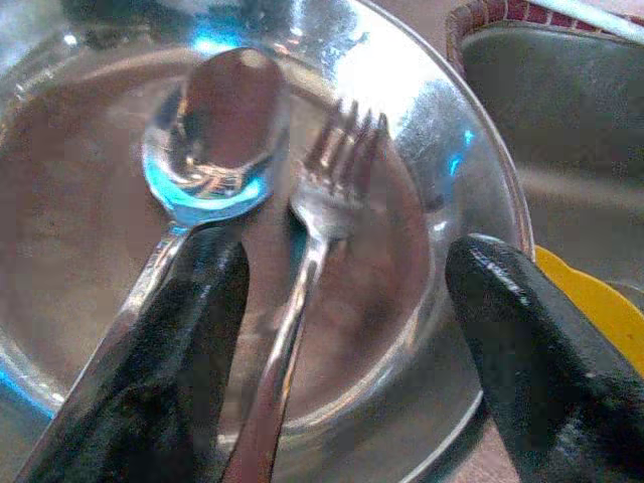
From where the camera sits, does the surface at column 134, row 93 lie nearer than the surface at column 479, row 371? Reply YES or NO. NO
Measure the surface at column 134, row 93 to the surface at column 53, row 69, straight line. 2.6 cm or so.
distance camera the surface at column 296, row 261 13.5 cm from the camera.
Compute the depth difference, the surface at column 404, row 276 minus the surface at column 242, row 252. About 4.9 cm further away.
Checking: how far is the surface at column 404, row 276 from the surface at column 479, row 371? Estimated: 5.8 cm.
